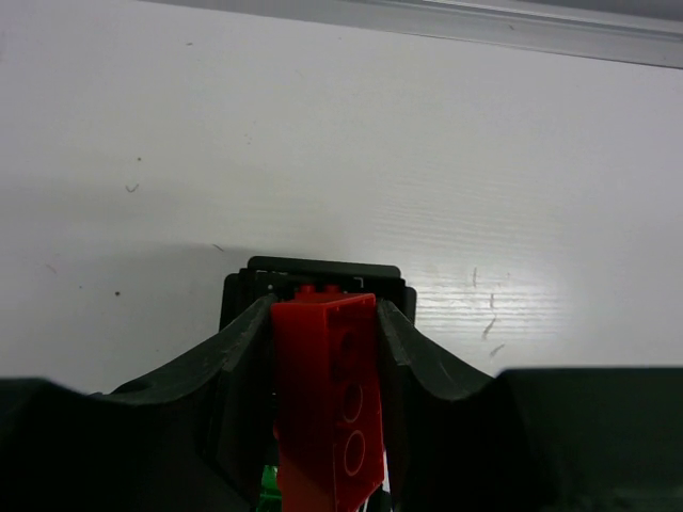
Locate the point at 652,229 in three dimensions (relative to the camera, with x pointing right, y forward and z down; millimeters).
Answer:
(242, 327, -21)

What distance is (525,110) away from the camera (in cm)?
31.5

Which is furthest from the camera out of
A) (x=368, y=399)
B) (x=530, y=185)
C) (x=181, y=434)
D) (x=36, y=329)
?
(x=530, y=185)

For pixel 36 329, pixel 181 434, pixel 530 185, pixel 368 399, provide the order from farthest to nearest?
pixel 530 185 > pixel 36 329 > pixel 368 399 > pixel 181 434

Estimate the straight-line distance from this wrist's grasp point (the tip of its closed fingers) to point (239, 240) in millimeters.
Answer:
151

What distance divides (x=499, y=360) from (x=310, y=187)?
18.6cm

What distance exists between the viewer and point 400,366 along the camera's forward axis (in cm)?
8.4

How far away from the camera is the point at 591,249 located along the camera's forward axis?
1.046 feet

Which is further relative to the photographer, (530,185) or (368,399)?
(530,185)

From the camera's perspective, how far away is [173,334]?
275 mm

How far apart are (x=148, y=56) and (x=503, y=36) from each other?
0.257 metres

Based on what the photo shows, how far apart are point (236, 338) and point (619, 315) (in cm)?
32.3

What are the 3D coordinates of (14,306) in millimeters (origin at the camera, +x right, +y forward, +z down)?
(-210, 263, 32)

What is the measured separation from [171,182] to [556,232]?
280 millimetres

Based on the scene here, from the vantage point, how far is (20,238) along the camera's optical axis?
265mm

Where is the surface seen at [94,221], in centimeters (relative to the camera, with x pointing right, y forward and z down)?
(-16.4, 27.1, -2.3)

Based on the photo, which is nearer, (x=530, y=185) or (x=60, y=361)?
(x=60, y=361)

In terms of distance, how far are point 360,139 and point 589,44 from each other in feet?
0.660

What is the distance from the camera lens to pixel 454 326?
30.1cm

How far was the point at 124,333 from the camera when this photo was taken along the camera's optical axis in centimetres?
27.1

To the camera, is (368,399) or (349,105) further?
(349,105)

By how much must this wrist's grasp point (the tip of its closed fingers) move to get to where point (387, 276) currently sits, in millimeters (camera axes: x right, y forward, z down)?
(26, 37, -9)

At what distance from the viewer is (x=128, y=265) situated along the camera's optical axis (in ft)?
0.895

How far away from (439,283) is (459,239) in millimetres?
35

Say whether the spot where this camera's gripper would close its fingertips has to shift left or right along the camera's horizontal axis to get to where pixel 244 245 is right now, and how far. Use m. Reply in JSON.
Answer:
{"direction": "left", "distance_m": 0.061}

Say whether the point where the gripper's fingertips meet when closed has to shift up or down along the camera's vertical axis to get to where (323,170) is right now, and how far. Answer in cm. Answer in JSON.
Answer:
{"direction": "up", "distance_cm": 7.9}

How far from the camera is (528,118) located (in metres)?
0.315
